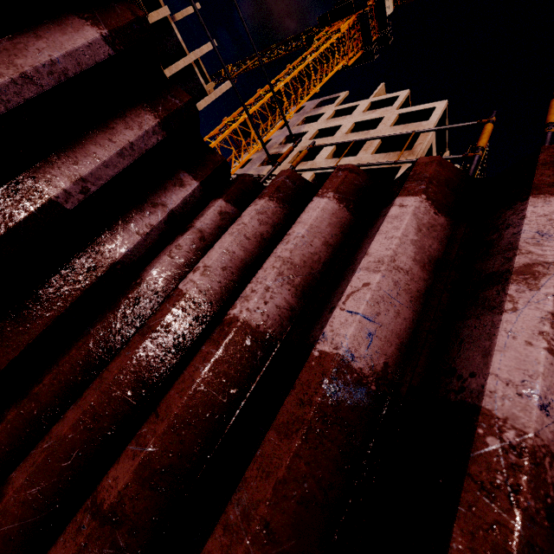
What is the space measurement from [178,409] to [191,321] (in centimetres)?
54

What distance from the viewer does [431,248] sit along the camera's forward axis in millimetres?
1225

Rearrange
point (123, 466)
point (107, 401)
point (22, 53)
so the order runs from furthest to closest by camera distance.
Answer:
point (22, 53) → point (107, 401) → point (123, 466)

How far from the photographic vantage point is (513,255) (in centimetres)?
95

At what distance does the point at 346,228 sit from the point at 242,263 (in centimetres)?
66

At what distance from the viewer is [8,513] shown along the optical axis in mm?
1122

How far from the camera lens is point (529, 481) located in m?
0.60

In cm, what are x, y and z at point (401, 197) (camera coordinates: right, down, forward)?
(62, -39, 137)

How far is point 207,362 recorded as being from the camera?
3.87 feet

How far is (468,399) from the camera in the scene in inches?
29.7

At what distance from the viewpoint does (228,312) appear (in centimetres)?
133

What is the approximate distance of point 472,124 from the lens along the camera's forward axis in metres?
2.34

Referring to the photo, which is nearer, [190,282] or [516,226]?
[516,226]

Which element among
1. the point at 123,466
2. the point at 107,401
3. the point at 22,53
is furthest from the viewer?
the point at 22,53

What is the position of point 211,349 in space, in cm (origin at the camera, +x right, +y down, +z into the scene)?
(-29, 32, 122)

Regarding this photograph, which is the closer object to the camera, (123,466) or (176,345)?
(123,466)

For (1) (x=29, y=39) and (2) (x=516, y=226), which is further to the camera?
(1) (x=29, y=39)

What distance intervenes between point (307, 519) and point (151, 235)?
1.91 m

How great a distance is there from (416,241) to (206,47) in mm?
39908

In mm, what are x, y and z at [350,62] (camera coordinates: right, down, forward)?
(7662, -22442, 29016)

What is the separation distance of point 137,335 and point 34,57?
1.56 m

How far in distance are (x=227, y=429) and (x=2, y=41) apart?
2.22 meters

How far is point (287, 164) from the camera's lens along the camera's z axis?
25547 millimetres
